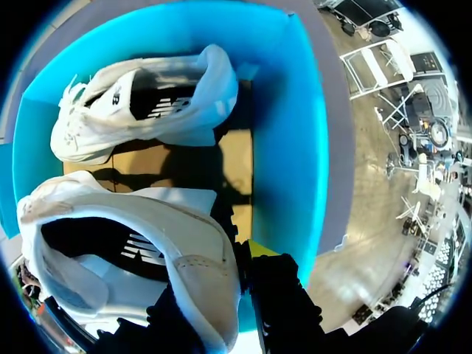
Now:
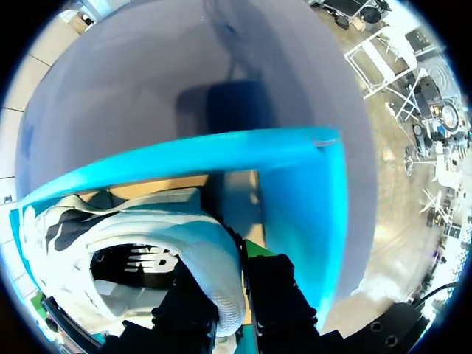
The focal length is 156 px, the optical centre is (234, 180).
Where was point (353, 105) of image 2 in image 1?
[333, 67]
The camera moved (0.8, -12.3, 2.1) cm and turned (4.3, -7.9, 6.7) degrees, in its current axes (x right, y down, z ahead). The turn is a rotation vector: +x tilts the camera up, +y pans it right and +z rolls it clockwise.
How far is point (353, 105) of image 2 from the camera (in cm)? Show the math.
Match in image 1: (333, 67)
Lens distortion: too large to triangulate
Estimated depth ≈ 18.9 cm
